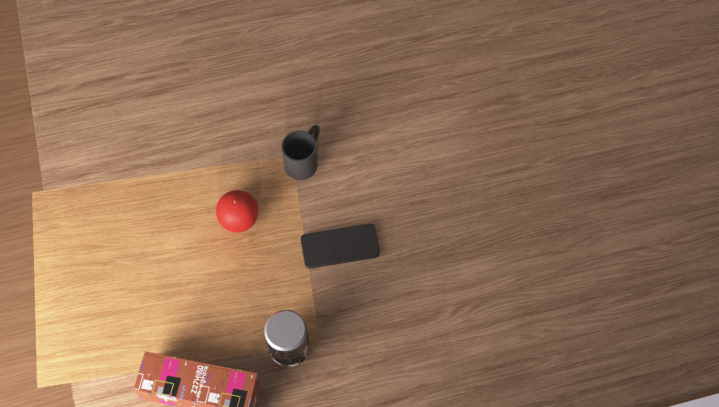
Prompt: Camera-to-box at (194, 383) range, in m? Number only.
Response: 1.71

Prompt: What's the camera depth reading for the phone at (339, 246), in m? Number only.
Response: 1.88

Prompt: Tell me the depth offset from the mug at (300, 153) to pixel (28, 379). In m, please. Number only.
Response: 0.71

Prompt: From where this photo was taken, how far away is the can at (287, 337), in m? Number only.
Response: 1.70

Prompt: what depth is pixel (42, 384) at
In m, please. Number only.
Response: 1.78

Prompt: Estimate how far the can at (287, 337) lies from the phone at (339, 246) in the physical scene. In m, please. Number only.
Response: 0.25

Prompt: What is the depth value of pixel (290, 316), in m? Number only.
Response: 1.72

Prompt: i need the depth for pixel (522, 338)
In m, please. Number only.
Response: 1.82

